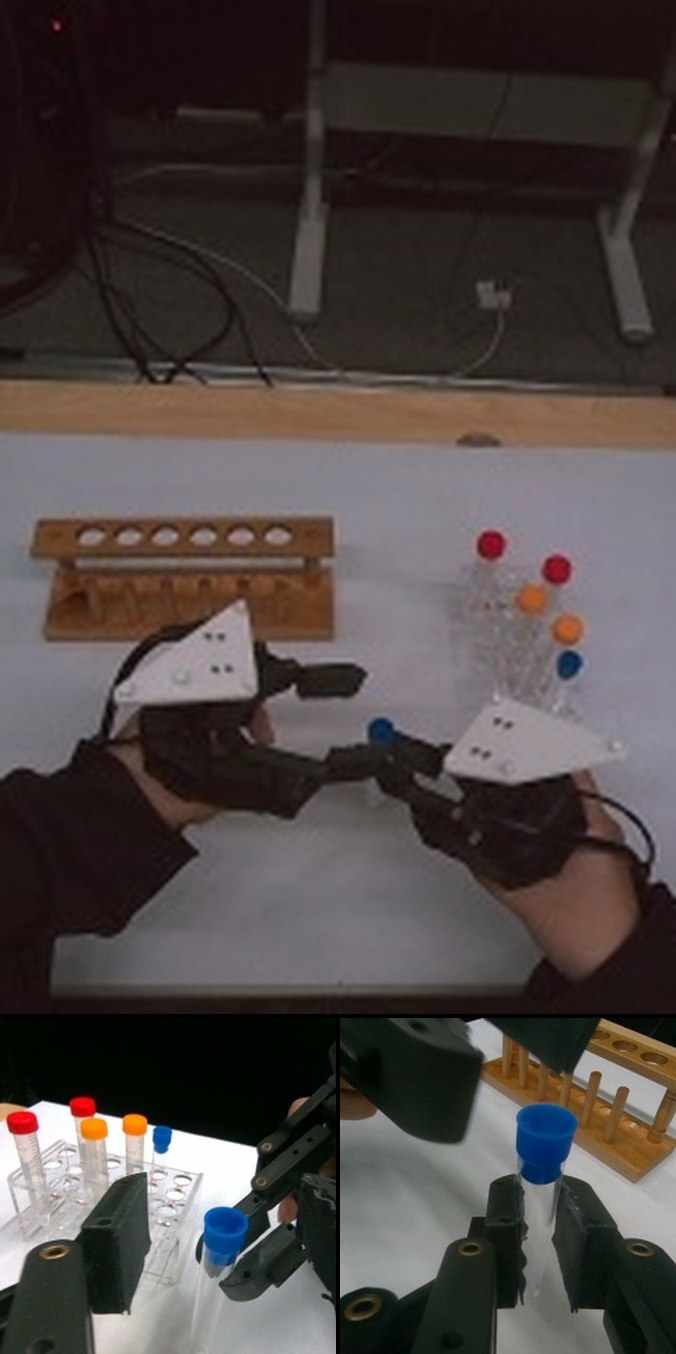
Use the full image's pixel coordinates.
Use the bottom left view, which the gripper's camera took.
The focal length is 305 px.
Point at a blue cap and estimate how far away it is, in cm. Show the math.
Position in the image: (224, 1231)
Edge pixels: (223, 1265), (227, 1208)
Apparent size = sqrt((227 - 223)**2 + (1265 - 1208)**2) = 57 px
True size ~ 2.2 cm
Distance from the camera = focal length * true size / apparent size = 305 * 2.2 / 57 = 11.8 cm
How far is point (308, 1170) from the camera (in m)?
0.159
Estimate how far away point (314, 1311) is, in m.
0.267
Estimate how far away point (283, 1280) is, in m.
0.133
